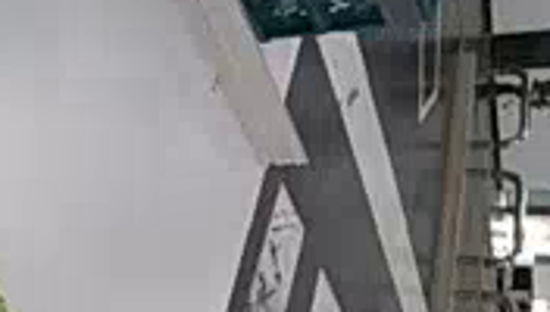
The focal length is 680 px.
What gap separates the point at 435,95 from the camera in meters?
6.937

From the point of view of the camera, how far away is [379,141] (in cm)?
469.8

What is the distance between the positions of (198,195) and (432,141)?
20.865 ft

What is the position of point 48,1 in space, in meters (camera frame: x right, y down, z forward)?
(-0.131, -0.091, 0.382)

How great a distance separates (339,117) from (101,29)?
133.08 inches

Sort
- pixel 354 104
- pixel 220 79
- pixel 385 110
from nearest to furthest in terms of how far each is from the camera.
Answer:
pixel 220 79 < pixel 354 104 < pixel 385 110

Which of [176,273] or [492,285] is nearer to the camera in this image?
[176,273]

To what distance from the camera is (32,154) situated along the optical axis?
366 millimetres

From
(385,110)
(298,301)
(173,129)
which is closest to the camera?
(173,129)

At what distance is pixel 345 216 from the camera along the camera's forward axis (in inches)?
155.11

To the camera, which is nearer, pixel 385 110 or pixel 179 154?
pixel 179 154

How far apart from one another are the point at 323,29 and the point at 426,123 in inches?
235.02

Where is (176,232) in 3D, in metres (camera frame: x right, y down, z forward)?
(-0.077, 0.060, 0.525)

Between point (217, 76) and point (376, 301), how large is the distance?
168.86 inches

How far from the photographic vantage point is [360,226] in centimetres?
424.7

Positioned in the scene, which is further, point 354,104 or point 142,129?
point 354,104

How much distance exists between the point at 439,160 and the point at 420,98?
50.20 inches

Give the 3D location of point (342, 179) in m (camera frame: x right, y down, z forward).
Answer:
(0.344, 0.131, 3.841)

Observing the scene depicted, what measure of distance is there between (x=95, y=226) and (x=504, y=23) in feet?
36.896

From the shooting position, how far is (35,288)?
367 mm

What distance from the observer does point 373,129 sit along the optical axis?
4.504m

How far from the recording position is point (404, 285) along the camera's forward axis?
5626 millimetres

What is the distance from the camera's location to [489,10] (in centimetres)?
1085.4
